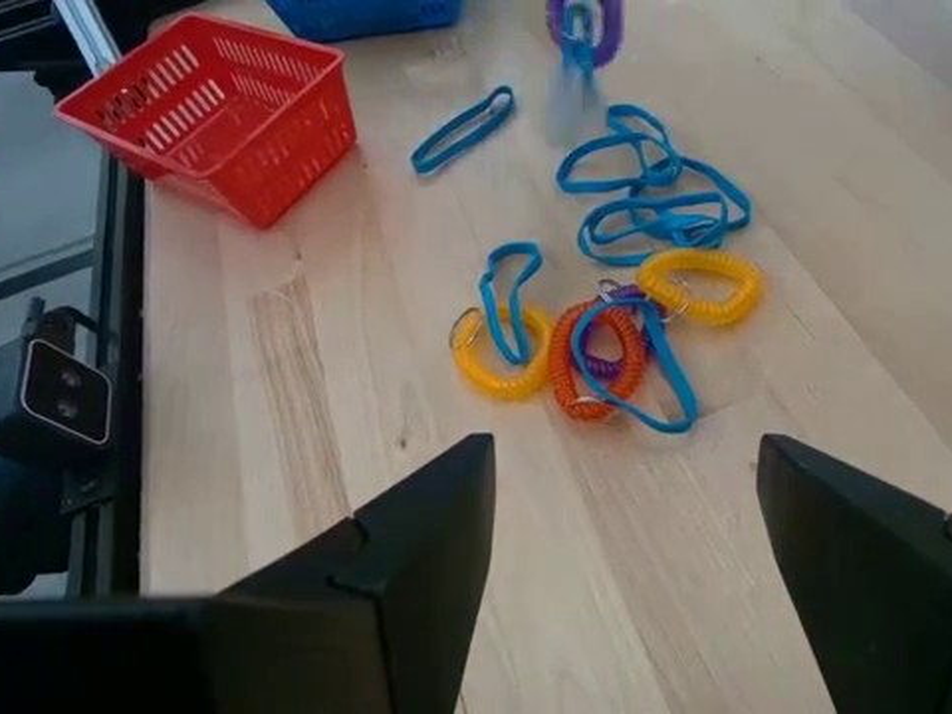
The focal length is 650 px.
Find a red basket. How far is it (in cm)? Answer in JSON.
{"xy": [217, 110], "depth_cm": 45.9}
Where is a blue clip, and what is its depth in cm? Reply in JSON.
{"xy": [494, 108], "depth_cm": 41.9}
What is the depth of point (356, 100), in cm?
44.9
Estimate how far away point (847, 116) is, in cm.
36.7
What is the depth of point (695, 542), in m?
0.25
